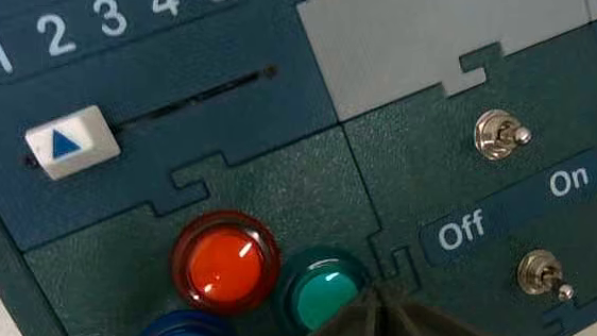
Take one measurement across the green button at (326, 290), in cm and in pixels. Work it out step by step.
Physical size ≈ 2.0 cm
Opposite edges: (297, 315), (346, 274)
Size in pixels = √((346 - 297)² + (315 - 274)²) = 64 px
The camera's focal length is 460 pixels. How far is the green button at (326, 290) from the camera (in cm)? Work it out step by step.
Distance = focal length × physical size / size in pixels = 460 × 2.0 / 64 = 14.4 cm
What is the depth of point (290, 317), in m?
0.14
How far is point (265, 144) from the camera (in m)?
0.14
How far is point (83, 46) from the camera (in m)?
0.12
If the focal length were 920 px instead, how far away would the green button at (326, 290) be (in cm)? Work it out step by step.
Distance = focal length × physical size / size in pixels = 920 × 2.0 / 64 = 28.8 cm
